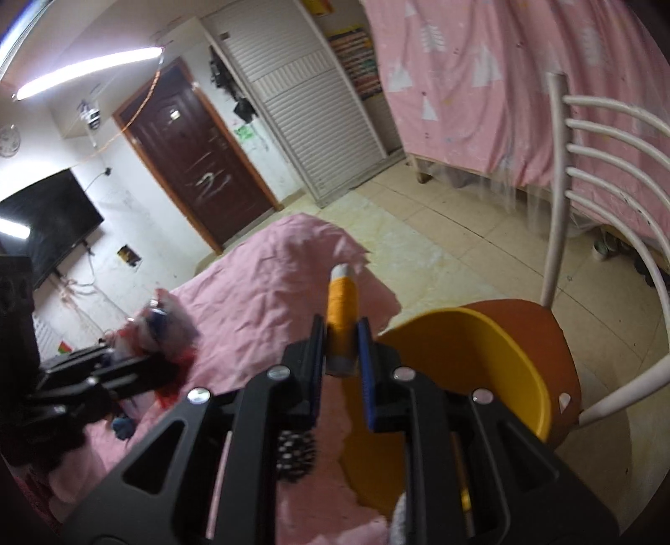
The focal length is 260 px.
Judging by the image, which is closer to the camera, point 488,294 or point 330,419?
point 330,419

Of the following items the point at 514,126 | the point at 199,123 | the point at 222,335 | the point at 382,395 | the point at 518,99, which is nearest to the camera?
the point at 382,395

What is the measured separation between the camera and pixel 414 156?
5.117ft

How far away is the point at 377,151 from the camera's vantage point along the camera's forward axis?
2.121 m

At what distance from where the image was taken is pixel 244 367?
0.192m

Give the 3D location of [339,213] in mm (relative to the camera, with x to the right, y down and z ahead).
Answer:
(-2, -396, 1999)

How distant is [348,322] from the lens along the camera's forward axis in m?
0.118

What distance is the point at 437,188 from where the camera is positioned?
1.623 m

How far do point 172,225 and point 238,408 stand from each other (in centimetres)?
290.1

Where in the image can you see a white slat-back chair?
(607,159)

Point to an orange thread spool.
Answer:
(342,306)

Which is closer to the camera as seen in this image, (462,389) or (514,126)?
(462,389)

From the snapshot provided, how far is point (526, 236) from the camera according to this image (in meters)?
1.003

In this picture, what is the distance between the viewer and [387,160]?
2.166 metres

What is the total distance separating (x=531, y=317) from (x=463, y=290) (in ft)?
2.118

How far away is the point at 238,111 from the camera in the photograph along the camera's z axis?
5.323 ft

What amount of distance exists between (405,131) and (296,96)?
891mm

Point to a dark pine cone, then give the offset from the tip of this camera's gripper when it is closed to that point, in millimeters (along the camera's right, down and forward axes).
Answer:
(295, 457), offset (-31, 97, 11)

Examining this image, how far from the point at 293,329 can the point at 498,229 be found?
126.0 cm

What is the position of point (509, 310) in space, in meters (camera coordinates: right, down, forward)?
(0.332, 0.090, 0.421)
